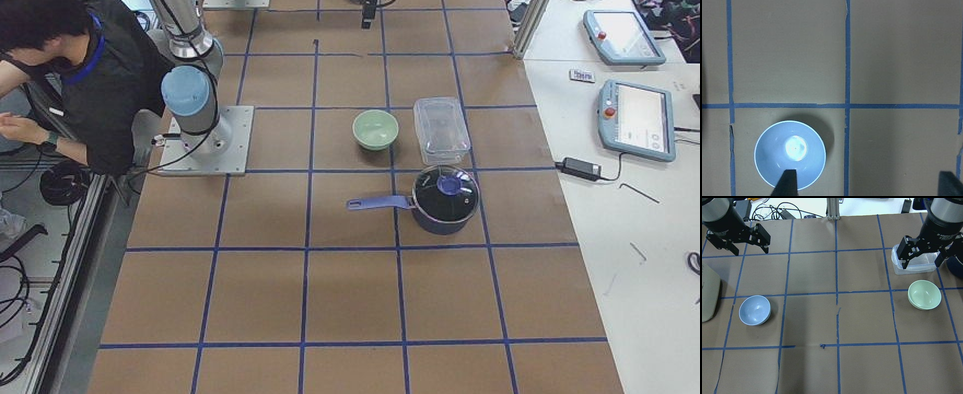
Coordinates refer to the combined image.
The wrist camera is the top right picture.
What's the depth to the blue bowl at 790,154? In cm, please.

Around 49.7 centimeters.

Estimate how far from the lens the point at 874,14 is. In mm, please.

Looks like 472 millimeters.

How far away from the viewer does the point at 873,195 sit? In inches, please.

Roughly 19.7 inches from the viewpoint.

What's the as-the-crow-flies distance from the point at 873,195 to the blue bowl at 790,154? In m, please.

About 0.201 meters.

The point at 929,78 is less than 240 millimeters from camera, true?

No

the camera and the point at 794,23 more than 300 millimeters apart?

Yes

